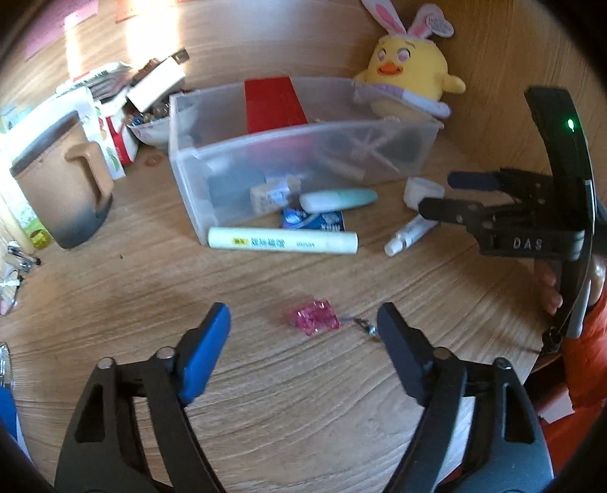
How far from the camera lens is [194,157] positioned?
0.113m

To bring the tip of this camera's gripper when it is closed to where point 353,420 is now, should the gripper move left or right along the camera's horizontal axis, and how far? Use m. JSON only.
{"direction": "right", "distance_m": 0.028}

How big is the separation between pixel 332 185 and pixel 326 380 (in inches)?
6.07

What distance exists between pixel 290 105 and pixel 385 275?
0.595ft

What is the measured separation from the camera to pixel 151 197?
0.199 meters

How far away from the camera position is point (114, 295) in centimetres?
13.2

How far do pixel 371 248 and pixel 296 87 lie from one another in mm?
223

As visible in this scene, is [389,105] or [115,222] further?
[389,105]

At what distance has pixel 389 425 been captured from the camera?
0.099m

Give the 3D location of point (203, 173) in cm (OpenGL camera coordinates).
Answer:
(-5.9, 4.3, -12.5)

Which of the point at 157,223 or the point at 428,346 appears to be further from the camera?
the point at 157,223

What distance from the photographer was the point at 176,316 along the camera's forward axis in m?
0.132

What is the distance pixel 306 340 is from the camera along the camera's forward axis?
132mm

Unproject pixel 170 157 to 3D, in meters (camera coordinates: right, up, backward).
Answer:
(-0.074, 0.049, -0.107)

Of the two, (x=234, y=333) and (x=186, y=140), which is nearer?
(x=234, y=333)

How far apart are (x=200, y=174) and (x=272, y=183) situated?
55mm

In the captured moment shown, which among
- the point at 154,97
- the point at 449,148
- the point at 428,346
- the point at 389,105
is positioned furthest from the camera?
the point at 449,148

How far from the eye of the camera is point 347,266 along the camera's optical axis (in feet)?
0.546

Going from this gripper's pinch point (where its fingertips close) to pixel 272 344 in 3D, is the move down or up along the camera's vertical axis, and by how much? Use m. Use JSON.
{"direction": "down", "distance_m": 0.024}

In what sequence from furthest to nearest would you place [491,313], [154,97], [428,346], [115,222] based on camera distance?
1. [154,97]
2. [115,222]
3. [491,313]
4. [428,346]

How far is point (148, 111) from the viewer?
20.5cm

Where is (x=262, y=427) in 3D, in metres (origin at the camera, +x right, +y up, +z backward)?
(-0.022, -0.098, -0.097)

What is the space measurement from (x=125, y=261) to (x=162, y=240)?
40 mm

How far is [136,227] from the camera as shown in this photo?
0.174 m

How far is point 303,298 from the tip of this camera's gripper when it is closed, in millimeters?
18

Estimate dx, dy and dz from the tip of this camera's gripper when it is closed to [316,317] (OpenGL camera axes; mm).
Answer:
(8, -9, -7)

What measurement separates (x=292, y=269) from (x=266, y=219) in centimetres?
5.2
